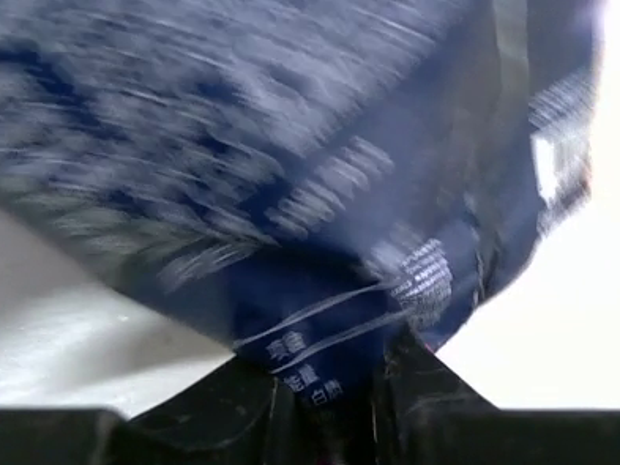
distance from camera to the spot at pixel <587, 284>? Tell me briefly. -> 42.3 cm, roughly.
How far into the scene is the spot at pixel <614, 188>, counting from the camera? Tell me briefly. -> The depth is 39.8 cm.
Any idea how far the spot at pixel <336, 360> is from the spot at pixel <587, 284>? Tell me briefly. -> About 36.9 cm, straight-line.
